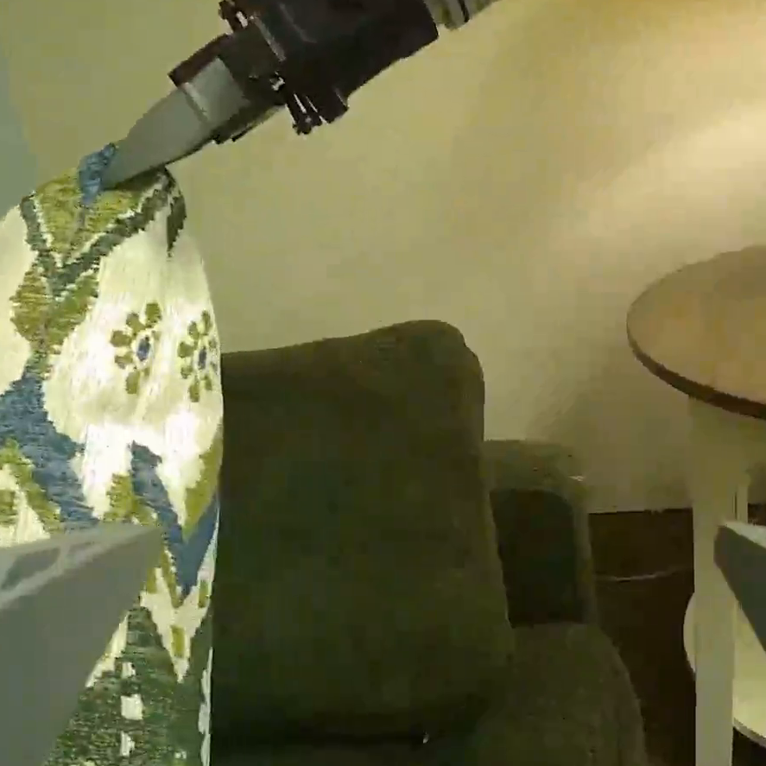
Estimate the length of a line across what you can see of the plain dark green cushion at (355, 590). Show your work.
Physical size ≈ 27.3 cm
Opposite edges: (338, 339), (366, 736)
Size in the image = √((366 - 338)² + (736 - 339)²) = 398 px
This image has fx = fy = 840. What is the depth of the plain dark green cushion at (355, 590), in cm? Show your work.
Distance from the camera = focal length · physical size / size in the image = 840 · 27.3 / 398 = 57.6 cm
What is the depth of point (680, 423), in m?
1.62
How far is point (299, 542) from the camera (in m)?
0.54
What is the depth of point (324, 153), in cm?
154.4
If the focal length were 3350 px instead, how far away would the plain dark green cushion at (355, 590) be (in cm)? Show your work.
Distance from the camera = focal length · physical size / size in the image = 3350 · 27.3 / 398 = 229.8 cm
